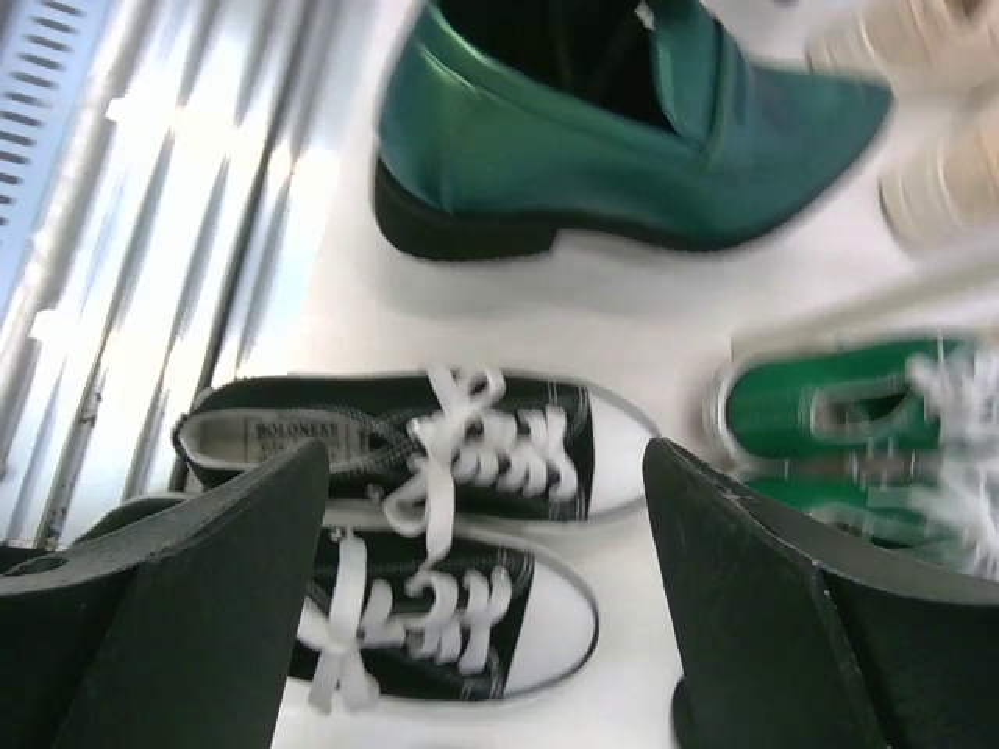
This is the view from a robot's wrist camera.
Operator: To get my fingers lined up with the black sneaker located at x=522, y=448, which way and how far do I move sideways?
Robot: right 15 millimeters
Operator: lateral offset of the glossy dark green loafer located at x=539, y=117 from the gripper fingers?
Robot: right 19 millimeters
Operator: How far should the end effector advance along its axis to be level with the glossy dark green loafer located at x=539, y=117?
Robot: around 145 millimeters
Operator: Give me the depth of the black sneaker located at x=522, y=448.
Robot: around 292 millimeters
